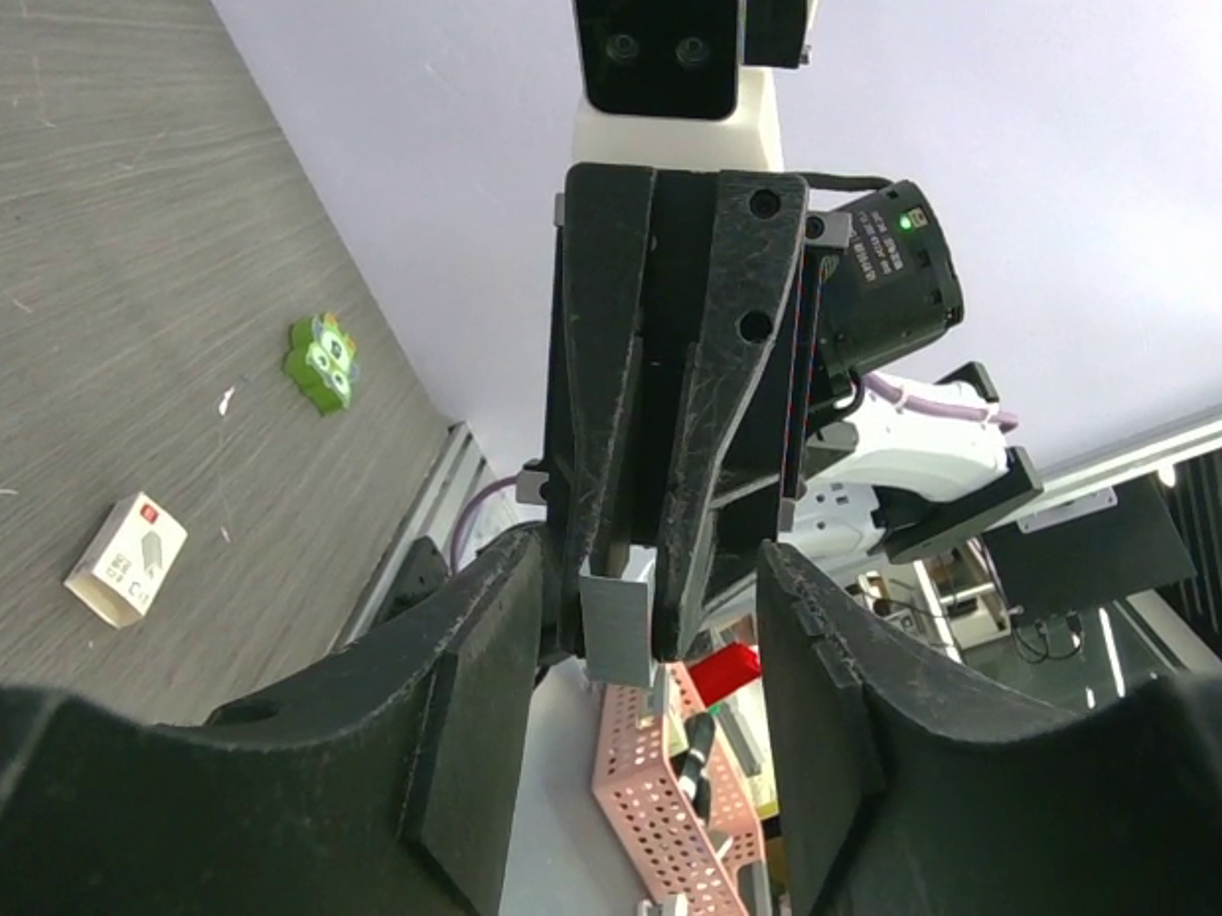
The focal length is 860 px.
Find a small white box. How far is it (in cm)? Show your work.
Location: (115, 579)
Edge pixels: (95, 611), (163, 511)
Apparent size = √((163 − 95)² + (611 − 511)²) = 121 px
True size ≈ 5.2 cm
Distance from the camera = focal length × true size ÷ apparent size = 860 × 5.2 ÷ 121 = 37.0 cm
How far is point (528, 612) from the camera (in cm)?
12.6
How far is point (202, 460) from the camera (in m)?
0.460
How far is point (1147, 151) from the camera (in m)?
0.748
